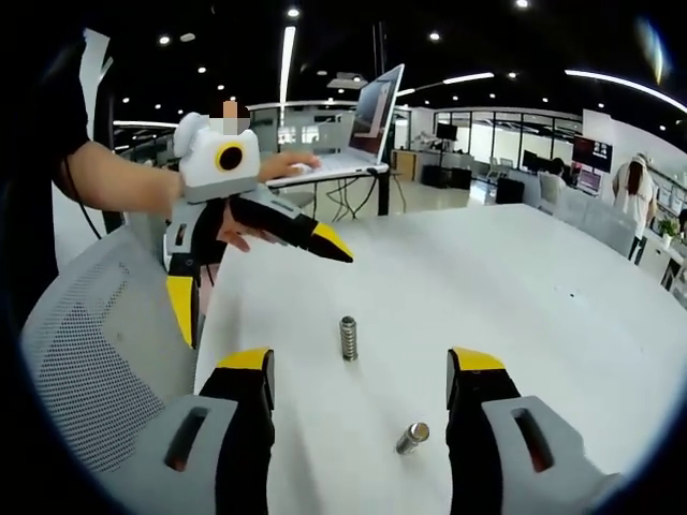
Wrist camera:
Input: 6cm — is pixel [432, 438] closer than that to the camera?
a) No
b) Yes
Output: a
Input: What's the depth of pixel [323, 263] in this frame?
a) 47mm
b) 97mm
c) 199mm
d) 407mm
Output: d
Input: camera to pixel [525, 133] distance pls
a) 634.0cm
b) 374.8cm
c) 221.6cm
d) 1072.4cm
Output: b
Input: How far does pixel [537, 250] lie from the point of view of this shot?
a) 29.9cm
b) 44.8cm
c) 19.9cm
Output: b
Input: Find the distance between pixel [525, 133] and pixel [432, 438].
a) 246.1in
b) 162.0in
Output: a
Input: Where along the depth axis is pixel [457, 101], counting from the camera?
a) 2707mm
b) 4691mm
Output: b
